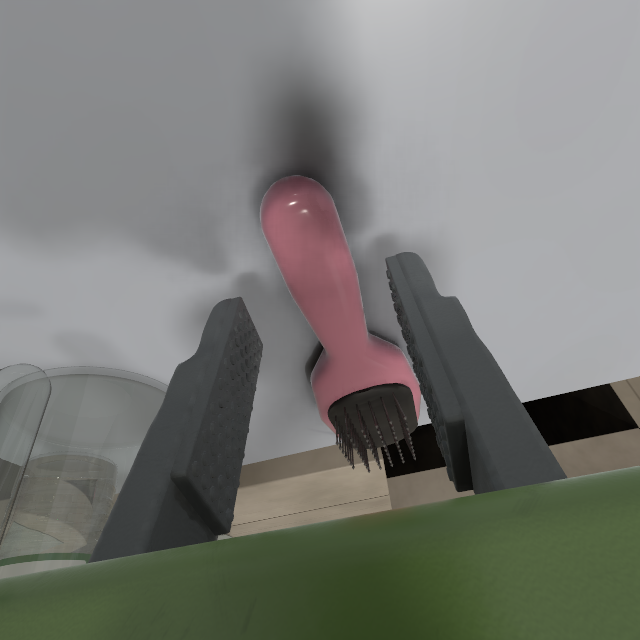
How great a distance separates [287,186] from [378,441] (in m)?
0.207

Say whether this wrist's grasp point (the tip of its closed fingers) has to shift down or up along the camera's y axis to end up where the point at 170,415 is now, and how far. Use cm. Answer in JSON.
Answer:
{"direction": "down", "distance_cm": 3.2}

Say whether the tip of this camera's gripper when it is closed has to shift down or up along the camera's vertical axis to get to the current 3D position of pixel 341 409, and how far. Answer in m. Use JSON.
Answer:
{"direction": "down", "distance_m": 0.063}

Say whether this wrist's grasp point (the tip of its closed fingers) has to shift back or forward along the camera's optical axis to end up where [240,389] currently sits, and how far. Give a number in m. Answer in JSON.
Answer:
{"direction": "back", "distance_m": 0.034}

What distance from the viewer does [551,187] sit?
0.518 ft

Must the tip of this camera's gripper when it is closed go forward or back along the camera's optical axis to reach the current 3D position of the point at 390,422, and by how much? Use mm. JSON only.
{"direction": "forward", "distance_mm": 75}

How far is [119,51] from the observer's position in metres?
0.104

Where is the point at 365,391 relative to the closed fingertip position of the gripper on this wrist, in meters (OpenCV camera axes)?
(0.026, 0.051, 0.081)

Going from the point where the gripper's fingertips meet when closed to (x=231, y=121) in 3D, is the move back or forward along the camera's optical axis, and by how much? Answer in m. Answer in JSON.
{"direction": "back", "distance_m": 0.024}

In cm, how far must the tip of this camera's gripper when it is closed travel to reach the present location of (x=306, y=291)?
1.4

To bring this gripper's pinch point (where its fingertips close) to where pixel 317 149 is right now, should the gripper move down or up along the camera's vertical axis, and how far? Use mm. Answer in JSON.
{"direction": "up", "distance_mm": 45}

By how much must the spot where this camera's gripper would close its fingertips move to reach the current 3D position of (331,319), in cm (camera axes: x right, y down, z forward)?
(0.5, 1.0, 2.8)

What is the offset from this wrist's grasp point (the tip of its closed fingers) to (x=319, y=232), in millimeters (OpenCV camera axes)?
(0, -19, -9)

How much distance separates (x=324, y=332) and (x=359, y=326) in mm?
17

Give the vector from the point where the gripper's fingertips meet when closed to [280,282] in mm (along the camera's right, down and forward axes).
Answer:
(-17, -6, 32)

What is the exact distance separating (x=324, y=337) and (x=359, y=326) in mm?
17

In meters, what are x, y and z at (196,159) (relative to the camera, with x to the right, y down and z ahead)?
(-0.040, -0.052, 0.129)

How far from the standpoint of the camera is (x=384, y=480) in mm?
539

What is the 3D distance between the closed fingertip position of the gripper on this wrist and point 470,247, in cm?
7.7

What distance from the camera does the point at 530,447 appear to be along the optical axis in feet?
0.198
